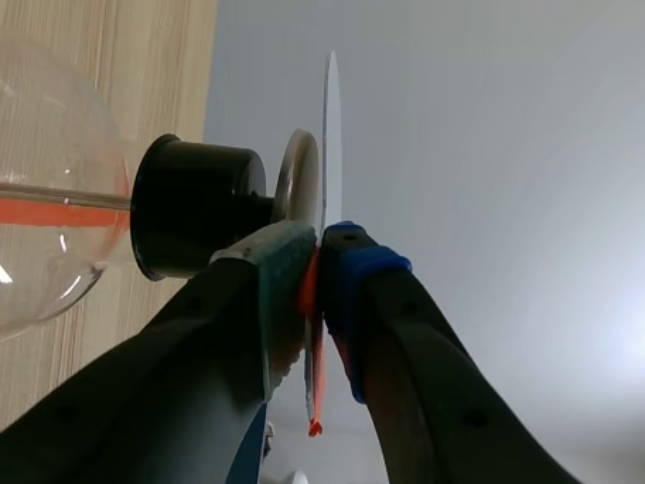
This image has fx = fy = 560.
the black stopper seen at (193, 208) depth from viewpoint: 137 millimetres
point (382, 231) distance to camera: 1372 millimetres
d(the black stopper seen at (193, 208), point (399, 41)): 910 millimetres
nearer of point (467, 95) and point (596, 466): point (467, 95)
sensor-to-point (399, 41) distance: 962 millimetres
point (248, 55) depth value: 1015 millimetres
